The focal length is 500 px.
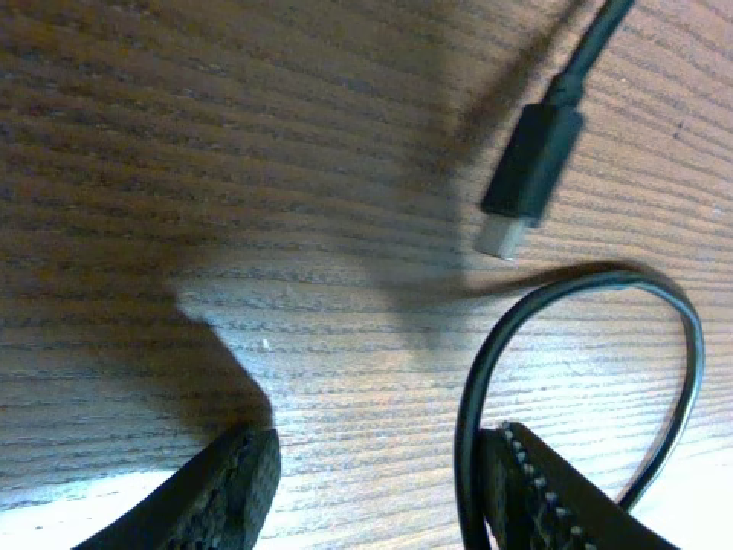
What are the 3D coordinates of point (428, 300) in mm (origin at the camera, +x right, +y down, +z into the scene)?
(13, 5, 104)

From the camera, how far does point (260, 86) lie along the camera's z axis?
71 mm

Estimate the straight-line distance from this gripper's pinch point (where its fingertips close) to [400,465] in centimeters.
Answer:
3.2

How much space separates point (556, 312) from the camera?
0.127 meters

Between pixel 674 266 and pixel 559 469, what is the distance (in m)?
0.103

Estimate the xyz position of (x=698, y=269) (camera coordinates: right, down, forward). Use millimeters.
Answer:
(104, -2, 152)

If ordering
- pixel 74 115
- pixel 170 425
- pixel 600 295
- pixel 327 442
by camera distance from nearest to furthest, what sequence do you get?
pixel 74 115, pixel 170 425, pixel 327 442, pixel 600 295

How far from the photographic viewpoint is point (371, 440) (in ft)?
0.375

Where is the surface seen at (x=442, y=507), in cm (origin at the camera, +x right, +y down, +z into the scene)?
(2.2, 6.6, 14.0)

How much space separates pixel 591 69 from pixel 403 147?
0.148 feet

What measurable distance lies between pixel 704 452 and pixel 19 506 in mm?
263

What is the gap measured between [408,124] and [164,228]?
4.3 centimetres

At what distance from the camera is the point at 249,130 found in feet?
0.240

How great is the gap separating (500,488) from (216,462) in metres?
0.040

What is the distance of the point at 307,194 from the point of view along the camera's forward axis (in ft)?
0.268

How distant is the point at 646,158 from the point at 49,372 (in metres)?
0.130

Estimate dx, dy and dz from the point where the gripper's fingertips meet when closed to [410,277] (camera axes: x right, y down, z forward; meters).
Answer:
(0.008, -0.033, 0.004)

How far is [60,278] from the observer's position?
0.070 m

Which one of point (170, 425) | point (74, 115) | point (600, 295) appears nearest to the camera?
point (74, 115)

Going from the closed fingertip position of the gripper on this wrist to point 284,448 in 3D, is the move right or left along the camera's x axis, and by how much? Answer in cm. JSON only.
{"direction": "left", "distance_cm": 1.8}

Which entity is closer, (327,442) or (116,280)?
(116,280)

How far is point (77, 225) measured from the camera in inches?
2.67

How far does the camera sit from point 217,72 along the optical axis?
0.068 meters

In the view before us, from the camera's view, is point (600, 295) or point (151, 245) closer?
point (151, 245)

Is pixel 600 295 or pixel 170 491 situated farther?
pixel 600 295

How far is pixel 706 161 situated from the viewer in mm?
130

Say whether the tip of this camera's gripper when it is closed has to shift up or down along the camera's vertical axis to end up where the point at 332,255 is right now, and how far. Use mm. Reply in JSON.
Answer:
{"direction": "up", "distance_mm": 37}
